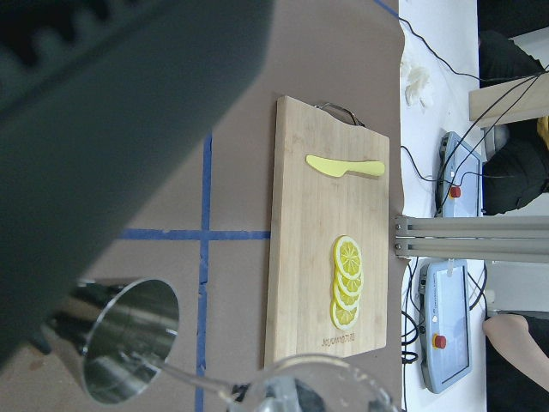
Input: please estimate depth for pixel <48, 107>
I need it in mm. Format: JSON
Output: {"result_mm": 113}
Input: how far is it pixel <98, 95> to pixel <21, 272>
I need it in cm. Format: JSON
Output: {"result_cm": 5.8}
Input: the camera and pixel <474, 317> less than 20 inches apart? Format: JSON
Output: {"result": false}
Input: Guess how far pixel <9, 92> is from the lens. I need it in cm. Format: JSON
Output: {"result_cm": 10.8}
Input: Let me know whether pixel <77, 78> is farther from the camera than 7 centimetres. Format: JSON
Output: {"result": true}
